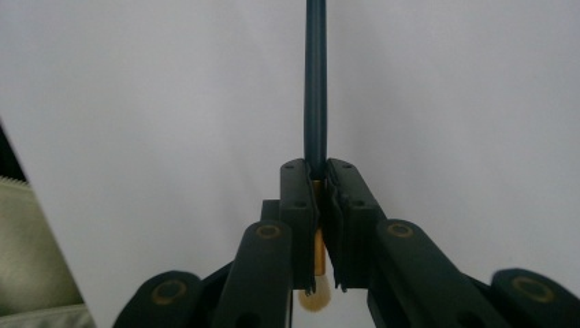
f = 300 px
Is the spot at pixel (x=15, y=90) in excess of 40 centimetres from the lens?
No.
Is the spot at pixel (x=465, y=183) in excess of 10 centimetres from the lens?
Yes.
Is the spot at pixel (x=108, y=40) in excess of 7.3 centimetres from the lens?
Yes.
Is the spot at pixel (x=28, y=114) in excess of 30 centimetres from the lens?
No.
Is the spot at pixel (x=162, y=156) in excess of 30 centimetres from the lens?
No.
